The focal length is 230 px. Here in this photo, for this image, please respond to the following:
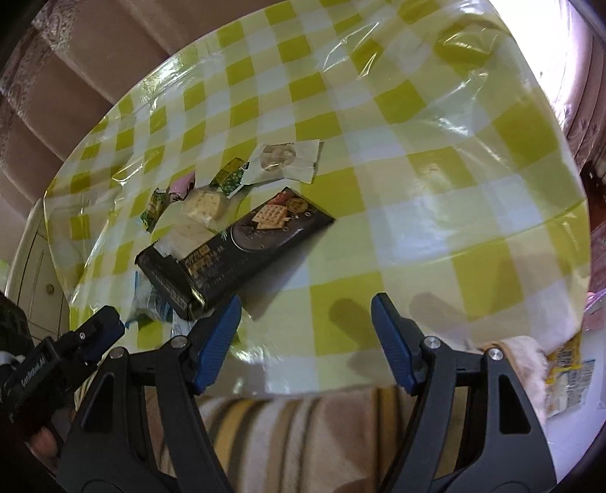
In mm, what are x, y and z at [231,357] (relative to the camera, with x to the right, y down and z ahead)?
(-62, 100, 172)

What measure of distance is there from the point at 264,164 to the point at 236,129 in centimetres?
15.1

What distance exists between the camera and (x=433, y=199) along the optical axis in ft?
0.60

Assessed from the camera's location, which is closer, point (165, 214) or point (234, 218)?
point (234, 218)

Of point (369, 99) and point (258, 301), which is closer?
point (258, 301)

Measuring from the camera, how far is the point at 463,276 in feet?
0.48

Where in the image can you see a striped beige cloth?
(288, 429)

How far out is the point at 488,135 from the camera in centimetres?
16.7

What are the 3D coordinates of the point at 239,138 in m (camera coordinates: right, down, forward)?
(-0.103, -0.155, 0.330)

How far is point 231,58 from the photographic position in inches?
14.01

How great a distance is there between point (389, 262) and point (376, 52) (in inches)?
11.85

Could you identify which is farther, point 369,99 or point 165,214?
point 165,214

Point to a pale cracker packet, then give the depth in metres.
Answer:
[201,207], 0.250 metres

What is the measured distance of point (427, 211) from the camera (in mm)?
181

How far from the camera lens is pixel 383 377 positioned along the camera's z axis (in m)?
0.13

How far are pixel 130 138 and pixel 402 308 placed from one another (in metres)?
0.64

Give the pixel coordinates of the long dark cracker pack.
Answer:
(242,243)

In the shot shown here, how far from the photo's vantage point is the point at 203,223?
0.24 meters

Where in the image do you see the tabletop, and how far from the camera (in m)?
[436, 182], 0.190 m

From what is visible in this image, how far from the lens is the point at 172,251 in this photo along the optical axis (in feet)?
0.70

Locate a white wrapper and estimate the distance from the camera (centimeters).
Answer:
[284, 159], 24.6 centimeters

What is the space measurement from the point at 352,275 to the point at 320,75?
0.33 metres
